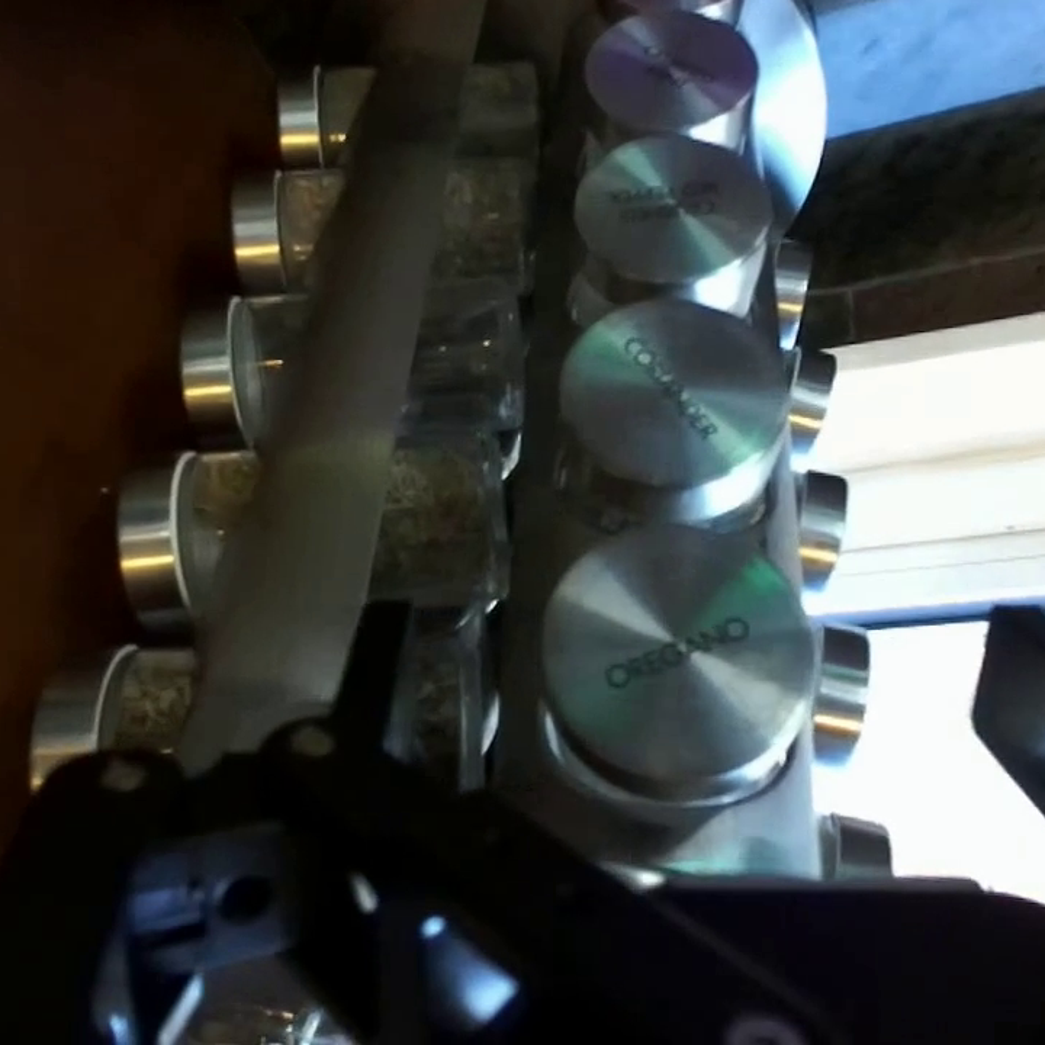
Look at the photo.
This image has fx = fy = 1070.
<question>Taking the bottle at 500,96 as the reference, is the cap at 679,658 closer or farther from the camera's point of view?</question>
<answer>closer</answer>
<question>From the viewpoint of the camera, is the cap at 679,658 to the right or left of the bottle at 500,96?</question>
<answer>right</answer>
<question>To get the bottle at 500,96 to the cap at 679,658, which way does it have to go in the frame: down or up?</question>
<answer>down</answer>
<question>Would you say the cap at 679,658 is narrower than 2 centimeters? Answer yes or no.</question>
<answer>no</answer>
